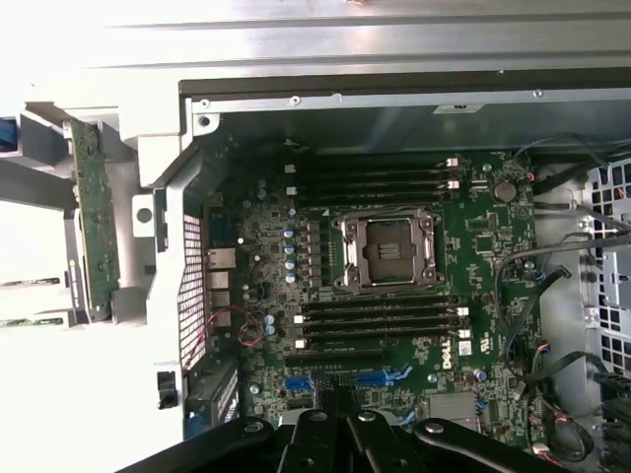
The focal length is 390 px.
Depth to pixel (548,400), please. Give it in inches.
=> Roughly 14.2 in.
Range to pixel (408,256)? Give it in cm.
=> It's about 35.9 cm away.
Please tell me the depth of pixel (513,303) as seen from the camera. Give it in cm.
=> 36.2 cm from the camera.
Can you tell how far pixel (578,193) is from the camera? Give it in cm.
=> About 38.3 cm from the camera.
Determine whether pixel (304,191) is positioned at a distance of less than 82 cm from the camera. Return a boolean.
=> True
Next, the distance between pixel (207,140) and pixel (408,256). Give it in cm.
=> roughly 21.2 cm
